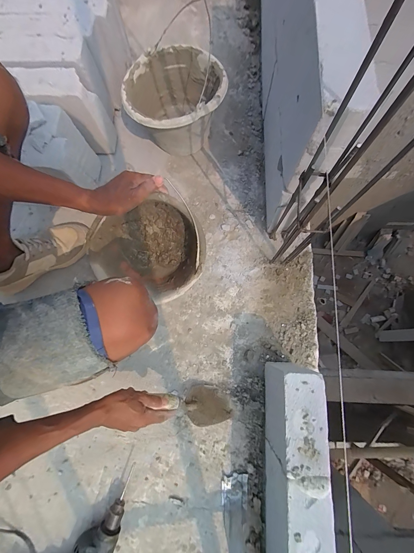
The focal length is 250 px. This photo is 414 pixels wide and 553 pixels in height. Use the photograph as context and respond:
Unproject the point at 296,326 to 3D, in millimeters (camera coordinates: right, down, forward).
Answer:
(235, 130, 664)

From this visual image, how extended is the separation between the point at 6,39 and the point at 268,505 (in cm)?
122.9

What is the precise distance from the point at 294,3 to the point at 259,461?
96.3 cm

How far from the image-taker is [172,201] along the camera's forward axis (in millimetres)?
487

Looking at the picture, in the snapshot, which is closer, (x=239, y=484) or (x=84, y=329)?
(x=84, y=329)

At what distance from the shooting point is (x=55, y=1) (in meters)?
0.642

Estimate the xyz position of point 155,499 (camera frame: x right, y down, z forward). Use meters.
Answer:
(-0.121, 0.517, 0.590)

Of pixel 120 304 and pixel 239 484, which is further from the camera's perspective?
pixel 239 484

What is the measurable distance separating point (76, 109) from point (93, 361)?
60.0 centimetres

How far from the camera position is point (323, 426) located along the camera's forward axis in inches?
17.46

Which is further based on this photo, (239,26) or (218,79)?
(239,26)

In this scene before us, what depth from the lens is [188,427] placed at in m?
0.620

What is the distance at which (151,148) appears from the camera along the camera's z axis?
79.5 cm

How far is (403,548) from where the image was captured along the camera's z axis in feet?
5.115

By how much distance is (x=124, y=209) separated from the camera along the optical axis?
0.460 meters

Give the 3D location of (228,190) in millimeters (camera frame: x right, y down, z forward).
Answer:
(65, -258, 760)

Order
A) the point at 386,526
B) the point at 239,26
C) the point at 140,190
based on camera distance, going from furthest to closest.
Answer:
the point at 386,526 > the point at 239,26 > the point at 140,190

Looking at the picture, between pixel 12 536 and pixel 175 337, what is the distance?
573 millimetres

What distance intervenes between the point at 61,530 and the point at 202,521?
32.4cm

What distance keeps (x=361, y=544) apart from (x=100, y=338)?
2288mm

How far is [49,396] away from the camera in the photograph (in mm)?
640

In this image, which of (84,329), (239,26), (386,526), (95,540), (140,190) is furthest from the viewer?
(386,526)

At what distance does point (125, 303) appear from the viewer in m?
0.346
